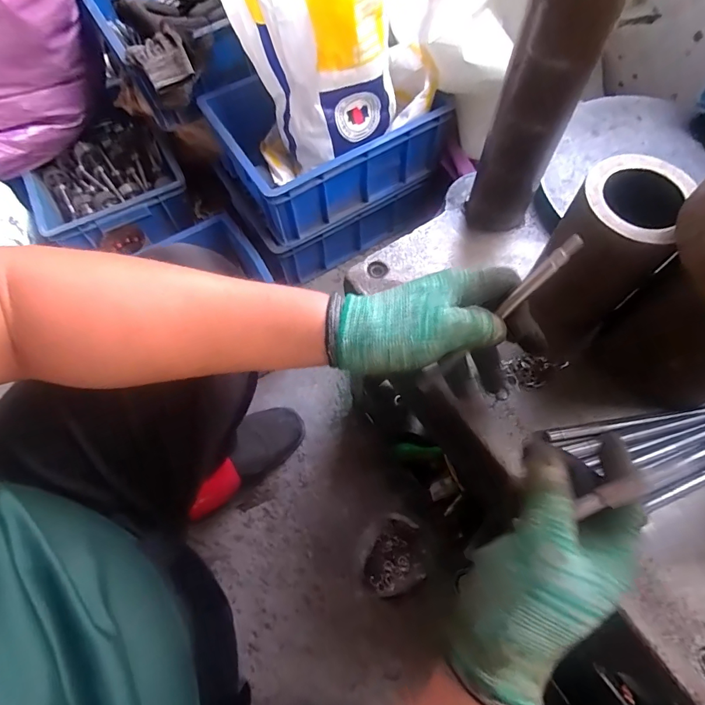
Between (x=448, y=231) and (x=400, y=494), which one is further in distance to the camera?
(x=400, y=494)

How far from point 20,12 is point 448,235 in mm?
789

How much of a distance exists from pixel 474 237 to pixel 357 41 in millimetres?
394

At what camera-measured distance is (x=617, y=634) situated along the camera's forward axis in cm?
44.7

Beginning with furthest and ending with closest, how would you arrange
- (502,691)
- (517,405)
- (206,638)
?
(206,638), (517,405), (502,691)

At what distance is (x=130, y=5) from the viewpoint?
76.9cm

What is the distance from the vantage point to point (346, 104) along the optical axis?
74.3 cm

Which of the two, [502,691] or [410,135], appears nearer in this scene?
[502,691]

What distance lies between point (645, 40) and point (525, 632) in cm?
97.5

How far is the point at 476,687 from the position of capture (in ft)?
0.760

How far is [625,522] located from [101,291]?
0.367 meters

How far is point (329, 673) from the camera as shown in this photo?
70.2cm

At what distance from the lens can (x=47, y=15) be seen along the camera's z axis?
0.728 m

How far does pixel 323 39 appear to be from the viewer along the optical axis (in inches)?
25.12

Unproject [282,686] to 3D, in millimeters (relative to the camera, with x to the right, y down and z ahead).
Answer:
(-108, 522, 697)

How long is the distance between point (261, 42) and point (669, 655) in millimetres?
888

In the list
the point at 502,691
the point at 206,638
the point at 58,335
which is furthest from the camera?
the point at 206,638

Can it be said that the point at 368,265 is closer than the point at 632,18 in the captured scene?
Yes

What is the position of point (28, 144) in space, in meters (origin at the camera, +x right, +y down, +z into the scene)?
(-0.625, -0.402, 0.857)

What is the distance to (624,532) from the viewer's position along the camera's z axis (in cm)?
24.2

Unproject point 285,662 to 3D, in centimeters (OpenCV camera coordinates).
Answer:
(-10.5, 49.4, 71.0)

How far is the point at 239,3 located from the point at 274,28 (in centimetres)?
5.6

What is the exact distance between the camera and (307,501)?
790 mm
